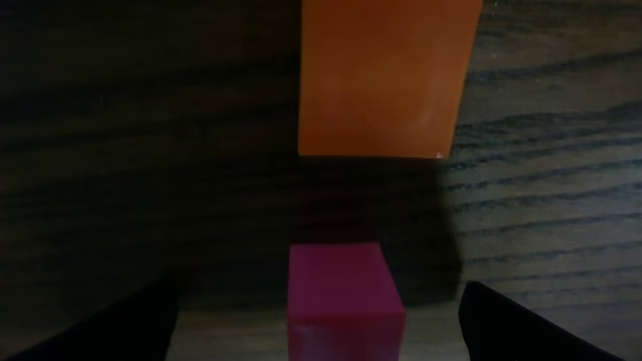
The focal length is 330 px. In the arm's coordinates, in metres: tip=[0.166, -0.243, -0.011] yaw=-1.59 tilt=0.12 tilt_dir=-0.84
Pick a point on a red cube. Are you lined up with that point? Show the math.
Red cube: at (346, 312)
Going straight down, the gripper lands at: (314, 294)
Gap right in the image ≈ 0.005 m
Gap up in the image ≈ 0.019 m, ignoring height (the point only appears below the landing spot because of the viewpoint)
Image right, in the arm's axes = (cos(yaw), sin(yaw)) = (cos(-1.59), sin(-1.59)) = (-0.019, -1.000)
Image up, in the arm's axes = (-sin(yaw), cos(yaw)) = (1.000, -0.019)
Move = gap right × image right + gap up × image up = 0.005 × (-0.019, -1.000) + 0.019 × (1.000, -0.019) = (0.019, -0.005) m
Goal = tip + move = (0.166, -0.243) + (0.019, -0.005) = (0.185, -0.248) m
Distance to move = √(0.019² + (-0.005)²) = 0.01965 m
Lined up (within 0.02 m)? 0.01965 < 0.02, so yes
